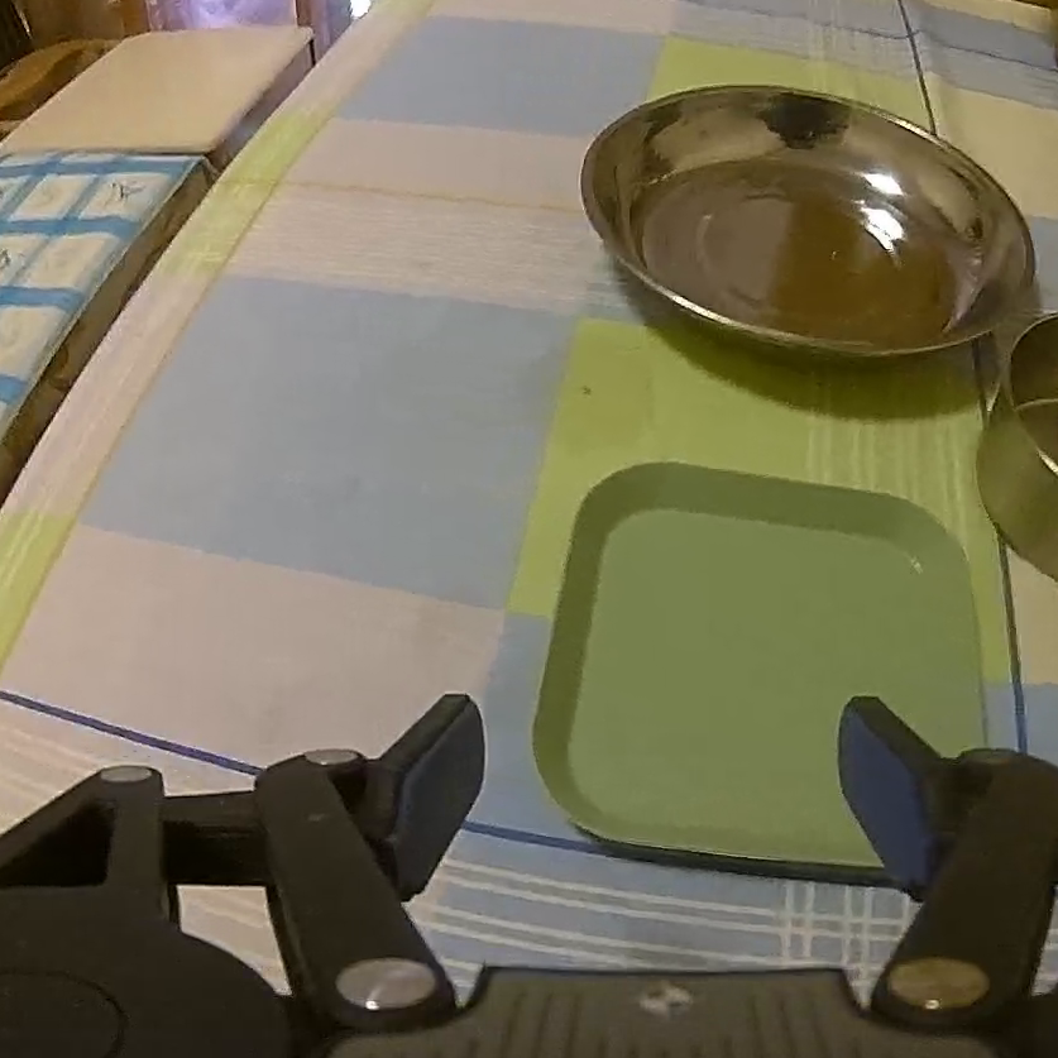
Is the green tray more than 20 cm wide, edge to edge? -> No
Please tell me the depth of the steel bowl at pixel (789, 218) as seen from the camera. [centimeters] No need to be exact. Digits only. -> 46
What's the camera's distance to the green tray? [centimeters] No need to be exact. Digits only. -> 32
What distance separates the green tray at pixel (726, 611) from the steel bowl at pixel (789, 218)? [centimeters] No need to be exact. Digits only. -> 23
